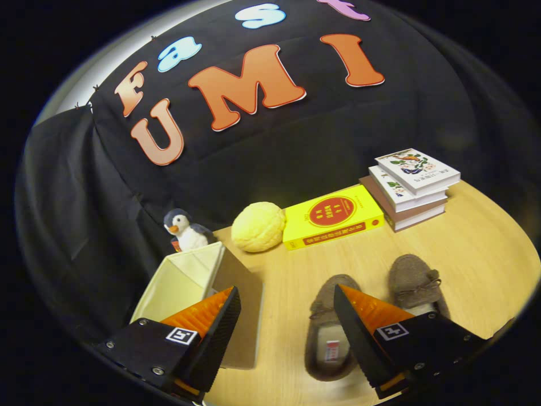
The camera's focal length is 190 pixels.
### If someone pokes the right side of the thick yellow book from the camera's perspective, does it slide closer or farther with respect to the round yellow plush bun?
Closer.

### If a tape measure were stretched from the thick yellow book to the round yellow plush bun, which way would it unroll in the image, left or right?
Left.

